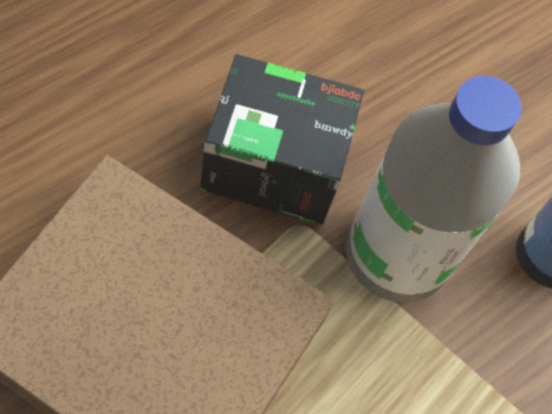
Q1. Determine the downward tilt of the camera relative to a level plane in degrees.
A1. 63 deg

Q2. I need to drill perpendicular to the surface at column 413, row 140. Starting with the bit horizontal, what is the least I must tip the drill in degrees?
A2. 30 deg

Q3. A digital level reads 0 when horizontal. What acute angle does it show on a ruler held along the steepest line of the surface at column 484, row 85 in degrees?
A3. 0 deg

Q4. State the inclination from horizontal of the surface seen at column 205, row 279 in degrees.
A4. 0 deg

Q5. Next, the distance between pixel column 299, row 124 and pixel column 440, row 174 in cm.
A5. 11.9 centimetres

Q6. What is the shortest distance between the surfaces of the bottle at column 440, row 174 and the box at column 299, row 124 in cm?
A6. 1.7 centimetres

